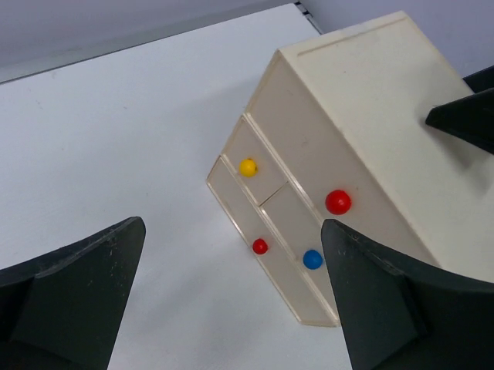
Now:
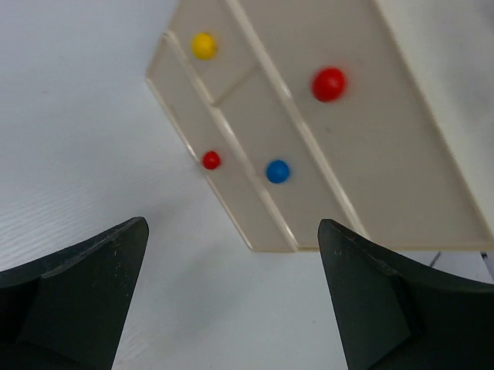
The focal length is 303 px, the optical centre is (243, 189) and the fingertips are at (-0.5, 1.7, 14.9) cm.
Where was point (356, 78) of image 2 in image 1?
[357, 200]
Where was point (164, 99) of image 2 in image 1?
[220, 197]
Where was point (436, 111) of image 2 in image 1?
[413, 225]
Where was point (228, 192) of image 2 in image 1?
[276, 270]
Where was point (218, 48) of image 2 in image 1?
[259, 169]
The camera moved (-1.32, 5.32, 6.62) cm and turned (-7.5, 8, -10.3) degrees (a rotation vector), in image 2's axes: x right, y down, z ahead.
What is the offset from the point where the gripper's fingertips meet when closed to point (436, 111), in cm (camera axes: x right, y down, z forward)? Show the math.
In image 1: (413, 225)
Lens distortion: small
Corrected for the turn = (413, 225) rotated by (7.5, -8, 10.3) degrees = (355, 208)
Shift in y = 208 - 111 = 97 px
Pixels from centre = 208 - 189 = 19 px
Depth = (focal length * move down - pixels from centre * move ahead) / shift = (303 * 5.32 - 19 * 6.62) / 97 = (1611.96 - 125.78) / 97 = 1486.18 / 97 = 15.3 cm
Right of the camera: about 9.9 cm
Down from the camera: about -4.0 cm
Offset = (right, down, depth) - fingertips = (9.9, -4.0, 15.3) - (-0.5, 1.7, 14.9) = (10.4, -5.7, 0.4) cm
Between the fingers? no
